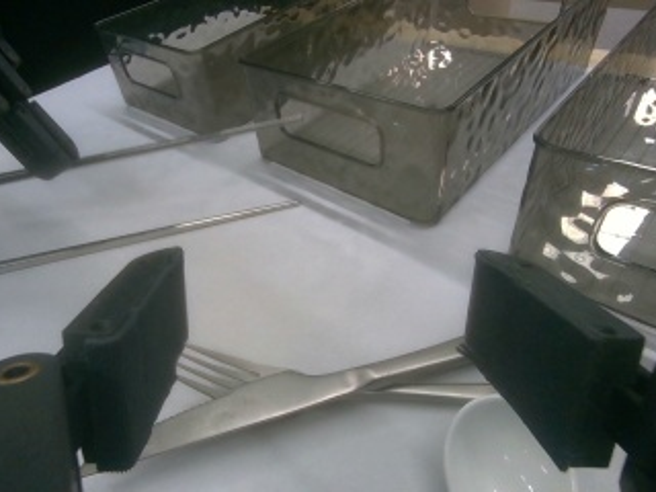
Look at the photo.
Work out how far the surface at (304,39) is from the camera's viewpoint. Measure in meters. Around 0.335 meters.
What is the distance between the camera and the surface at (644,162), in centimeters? Around 30.2 centimeters.
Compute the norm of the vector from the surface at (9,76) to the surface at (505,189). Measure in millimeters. Around 307 millimeters.
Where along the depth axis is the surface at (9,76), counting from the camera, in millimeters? Around 238 millimeters.
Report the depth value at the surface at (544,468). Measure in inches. Around 6.6 inches.
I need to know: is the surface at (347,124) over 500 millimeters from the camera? No.
